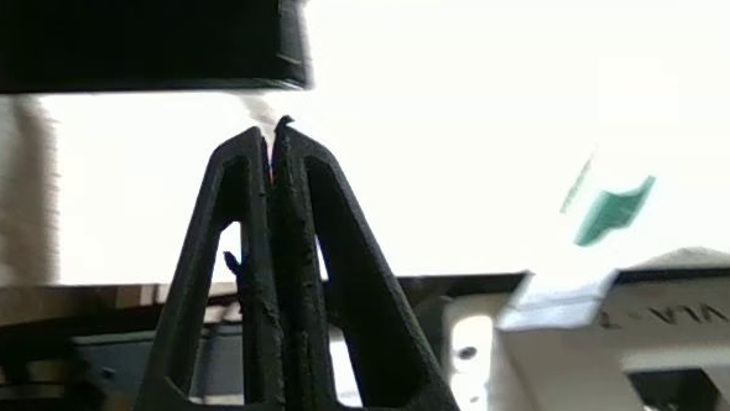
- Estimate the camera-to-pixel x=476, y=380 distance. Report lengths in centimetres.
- 44.9 centimetres.
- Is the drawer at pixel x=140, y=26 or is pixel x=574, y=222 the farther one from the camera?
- Pixel x=574, y=222.
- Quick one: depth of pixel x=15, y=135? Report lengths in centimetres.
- 26.7 centimetres.
